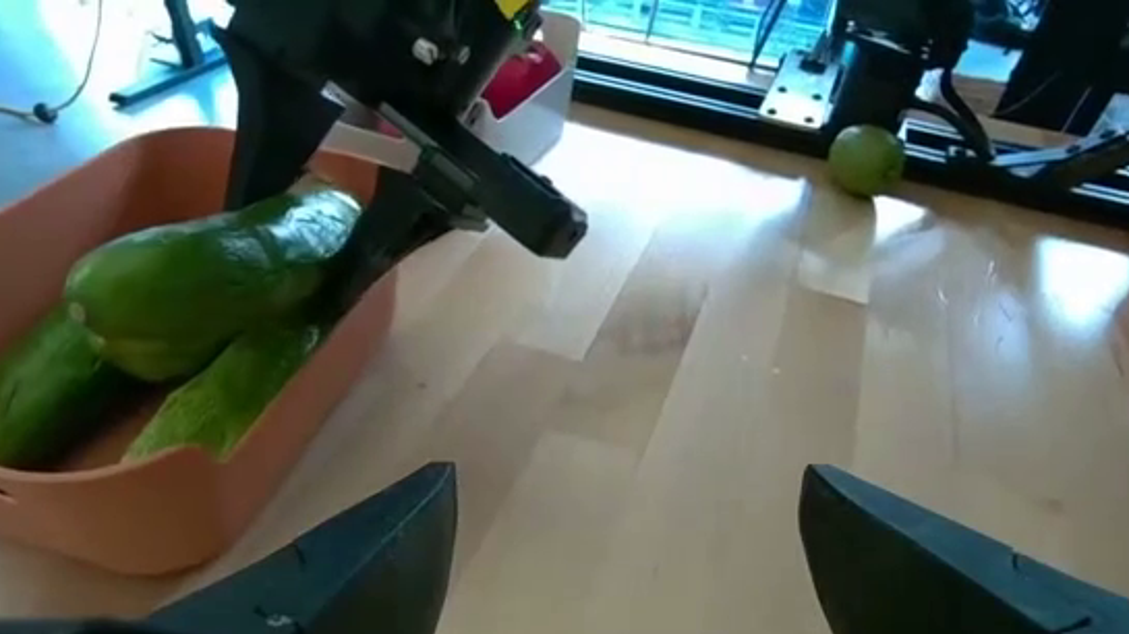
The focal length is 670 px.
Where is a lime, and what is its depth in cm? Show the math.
Position in the image: (864, 158)
Edge pixels: (866, 125), (866, 195)
Size in pixels = 195 - 125 = 70 px
Real size ~ 5.1 cm
Distance = focal length * real size / size in pixels = 670 * 5.1 / 70 = 48.8 cm
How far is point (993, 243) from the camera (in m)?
0.468
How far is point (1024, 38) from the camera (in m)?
0.720
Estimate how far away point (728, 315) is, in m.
0.387
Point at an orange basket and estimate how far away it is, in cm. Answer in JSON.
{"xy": [146, 516], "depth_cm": 21.4}
